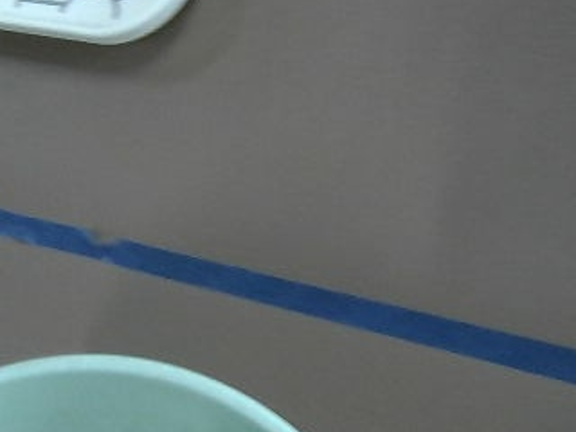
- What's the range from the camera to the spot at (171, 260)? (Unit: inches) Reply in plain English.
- From the viewpoint of this photo, the spot at (171, 260) is 11.6 inches away.
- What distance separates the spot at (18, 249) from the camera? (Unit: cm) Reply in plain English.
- The spot at (18, 249) lies at roughly 32.3 centimeters from the camera.
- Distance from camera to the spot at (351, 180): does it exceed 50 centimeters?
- nope
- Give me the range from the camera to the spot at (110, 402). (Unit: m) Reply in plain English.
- The distance between the lens and the spot at (110, 402) is 0.179 meters.
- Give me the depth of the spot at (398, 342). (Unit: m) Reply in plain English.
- The camera sees the spot at (398, 342) at a depth of 0.255 meters.
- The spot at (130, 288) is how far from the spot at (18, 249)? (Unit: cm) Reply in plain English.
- In the real scene, the spot at (18, 249) and the spot at (130, 288) are separated by 5.3 centimeters, point to point.
